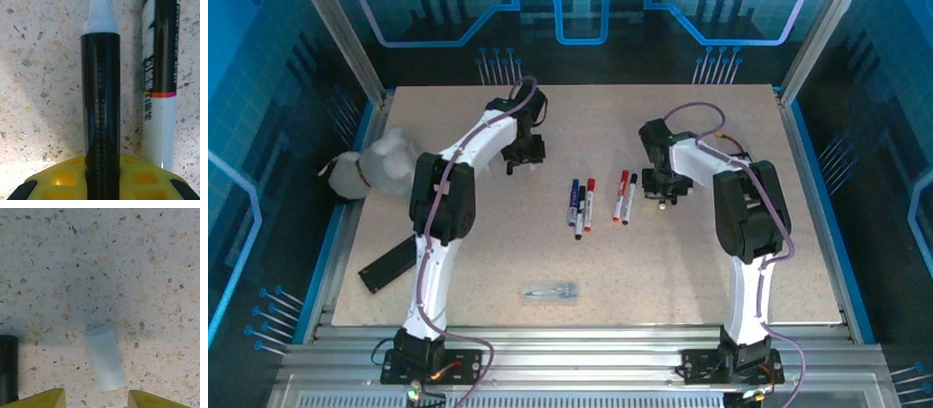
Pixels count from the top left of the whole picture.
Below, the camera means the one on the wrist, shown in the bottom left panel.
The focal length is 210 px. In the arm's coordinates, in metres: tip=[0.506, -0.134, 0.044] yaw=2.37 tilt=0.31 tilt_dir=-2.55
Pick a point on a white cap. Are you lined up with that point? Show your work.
White cap: pixel (105, 356)
Spot straight below the gripper: (93, 375)
Offset right in the picture ≈ 0.006 m
Offset up in the picture ≈ 0.011 m
Picture right, in the arm's axes = (cos(yaw), sin(yaw)) = (cos(2.37), sin(2.37)) = (-0.717, 0.697)
Picture up, in the arm's axes = (-sin(yaw), cos(yaw)) = (-0.697, -0.717)
Move = offset right × picture right + offset up × picture up = 0.006 × (-0.717, 0.697) + 0.011 × (-0.697, -0.717) = (-0.012, -0.004) m
Goal = tip + move = (0.506, -0.134) + (-0.012, -0.004) = (0.494, -0.138) m
Distance to move = √((-0.012)² + (-0.004)²) = 0.013 m
Lined up (within 0.02 m)? 0.013 < 0.02, so yes
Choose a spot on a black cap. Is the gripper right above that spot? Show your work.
Black cap: pixel (2, 370)
Spot straight below the gripper: (93, 375)
Offset right in the picture ≈ -0.048 m
Offset up in the picture ≈ 0.008 m
Picture right, in the arm's axes = (cos(yaw), sin(yaw)) = (cos(2.37), sin(2.37)) = (-0.717, 0.697)
Picture up, in the arm's axes = (-sin(yaw), cos(yaw)) = (-0.697, -0.717)
Move = offset right × picture right + offset up × picture up = -0.048 × (-0.717, 0.697) + 0.008 × (-0.697, -0.717) = (0.029, -0.039) m
Goal = tip + move = (0.506, -0.134) + (0.029, -0.039) = (0.535, -0.173) m
Distance to move = √(0.029² + (-0.039)²) = 0.049 m
Lined up (within 0.02 m)? 0.049 ≥ 0.02, so no
